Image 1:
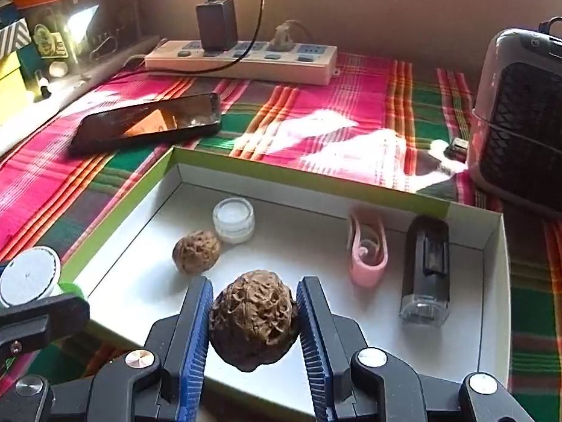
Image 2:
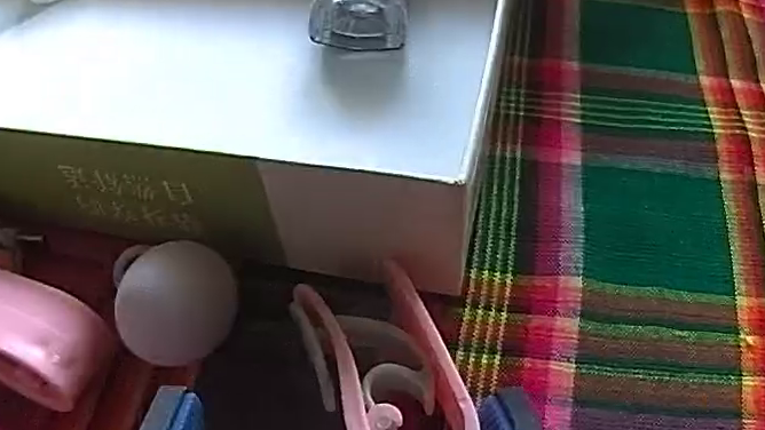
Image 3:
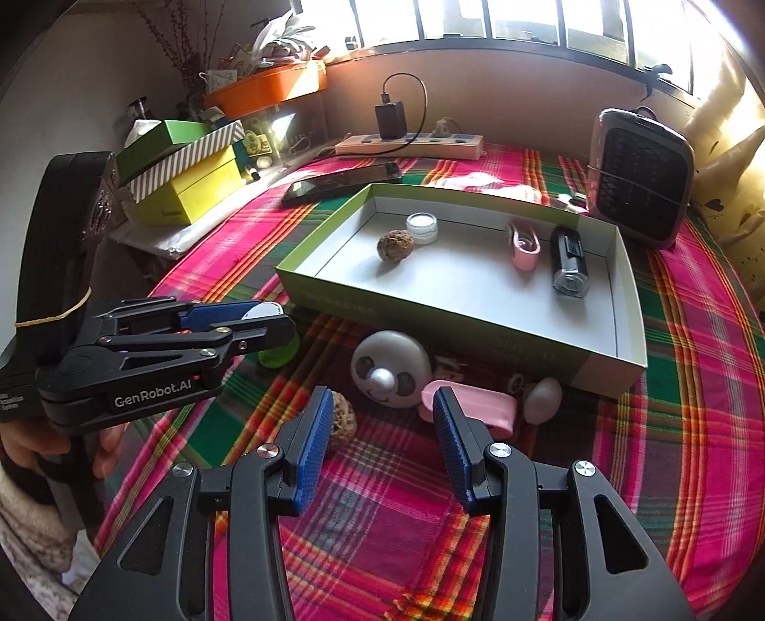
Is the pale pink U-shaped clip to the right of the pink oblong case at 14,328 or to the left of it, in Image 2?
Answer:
right
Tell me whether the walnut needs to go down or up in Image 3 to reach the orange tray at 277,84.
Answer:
up
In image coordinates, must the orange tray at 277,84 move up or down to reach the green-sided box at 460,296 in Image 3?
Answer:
down
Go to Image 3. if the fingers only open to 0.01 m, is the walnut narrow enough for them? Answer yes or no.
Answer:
No.
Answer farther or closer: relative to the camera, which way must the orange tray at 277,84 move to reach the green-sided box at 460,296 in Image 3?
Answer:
closer
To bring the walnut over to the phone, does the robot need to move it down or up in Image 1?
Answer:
up
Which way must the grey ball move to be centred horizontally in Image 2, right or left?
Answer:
right
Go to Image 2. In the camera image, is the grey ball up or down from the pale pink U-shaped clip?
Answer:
up
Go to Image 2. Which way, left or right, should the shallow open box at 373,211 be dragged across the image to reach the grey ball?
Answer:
left
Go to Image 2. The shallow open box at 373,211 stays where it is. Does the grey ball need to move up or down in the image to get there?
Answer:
up
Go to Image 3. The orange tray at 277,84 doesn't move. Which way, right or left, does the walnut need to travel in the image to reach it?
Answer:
left
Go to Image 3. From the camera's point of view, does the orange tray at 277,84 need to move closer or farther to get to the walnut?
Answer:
closer
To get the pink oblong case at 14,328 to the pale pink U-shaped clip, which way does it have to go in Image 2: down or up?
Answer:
down
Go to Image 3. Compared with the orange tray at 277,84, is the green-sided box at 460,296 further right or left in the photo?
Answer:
right
